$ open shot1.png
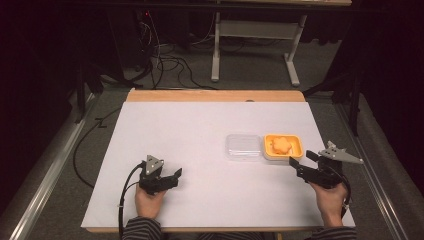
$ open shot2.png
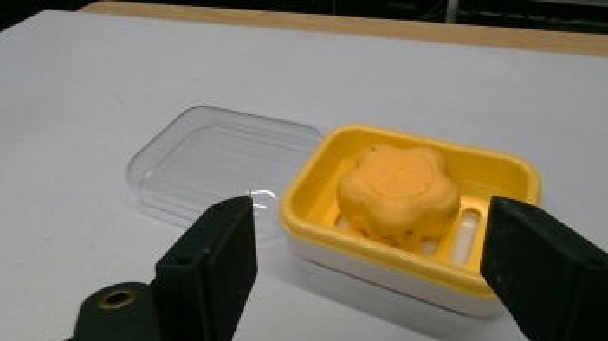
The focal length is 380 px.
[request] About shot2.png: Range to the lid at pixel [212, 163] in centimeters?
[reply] about 29.1 cm
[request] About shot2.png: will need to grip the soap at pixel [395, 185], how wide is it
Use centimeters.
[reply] about 6.2 cm
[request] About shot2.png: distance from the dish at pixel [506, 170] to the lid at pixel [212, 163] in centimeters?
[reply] about 20.8 cm
